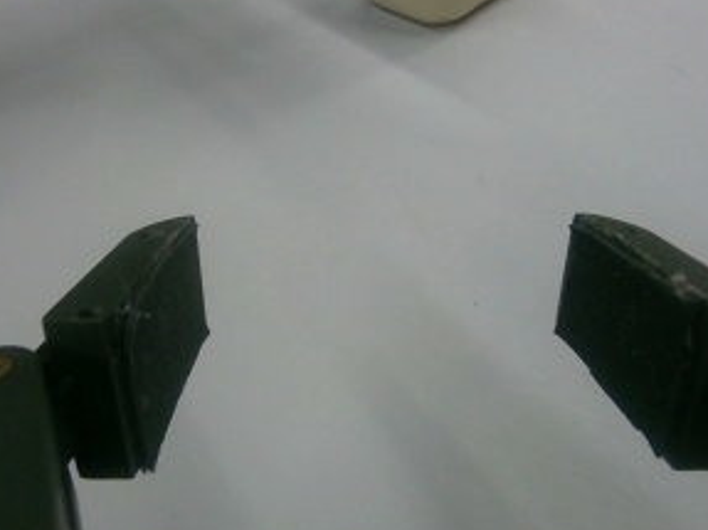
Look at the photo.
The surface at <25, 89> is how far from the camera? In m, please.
0.34m.

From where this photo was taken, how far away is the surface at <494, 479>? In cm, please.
Around 15cm.

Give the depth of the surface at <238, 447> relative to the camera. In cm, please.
About 17cm from the camera.

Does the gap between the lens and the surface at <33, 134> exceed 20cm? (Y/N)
Y

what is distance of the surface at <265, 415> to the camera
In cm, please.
About 18cm.

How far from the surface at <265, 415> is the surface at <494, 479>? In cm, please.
Close to 8cm.

